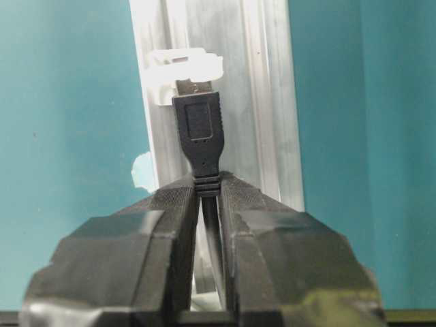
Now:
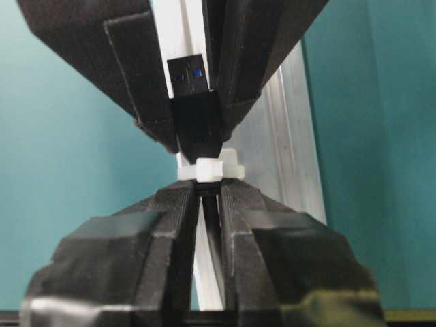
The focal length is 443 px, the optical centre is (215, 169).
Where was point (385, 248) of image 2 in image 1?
[351, 172]
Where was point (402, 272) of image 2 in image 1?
[366, 198]
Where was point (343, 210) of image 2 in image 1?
[312, 131]
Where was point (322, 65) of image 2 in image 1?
out of view
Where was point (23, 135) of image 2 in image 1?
out of view
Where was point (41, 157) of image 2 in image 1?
out of view
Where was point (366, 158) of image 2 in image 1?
[340, 77]
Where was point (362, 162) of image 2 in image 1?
[335, 81]
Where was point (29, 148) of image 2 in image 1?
out of view
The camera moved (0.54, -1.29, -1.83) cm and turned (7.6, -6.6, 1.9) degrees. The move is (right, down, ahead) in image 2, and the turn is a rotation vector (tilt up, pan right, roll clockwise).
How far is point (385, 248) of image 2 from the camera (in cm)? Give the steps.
Same point in image 1: (351, 172)
Lens distortion: small
Without the rotation = (351, 172) rotated by (-7.6, 6.6, -1.9) degrees = (412, 227)
Parallax in x = 412 - 385 = 27 px
Pixels from centre = 412 - 215 = 197 px
Depth = (focal length × move right - pixels from centre × move ahead) / parallax = (443 × 0.54 - 197 × (-1.83)) / 27 = (239.22 - (-360.51)) / 27 = 599.73 / 27 = 22.2 cm
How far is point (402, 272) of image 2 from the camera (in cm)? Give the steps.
Same point in image 1: (366, 198)
Lens distortion: small
Without the rotation = (366, 198) rotated by (-7.6, 6.6, -1.9) degrees = (431, 255)
Parallax in x = 431 - 402 = 29 px
Pixels from centre = 431 - 215 = 216 px
Depth = (focal length × move right - pixels from centre × move ahead) / parallax = (443 × 0.54 - 216 × (-1.83)) / 29 = (239.22 - (-395.28)) / 29 = 634.5 / 29 = 21.9 cm
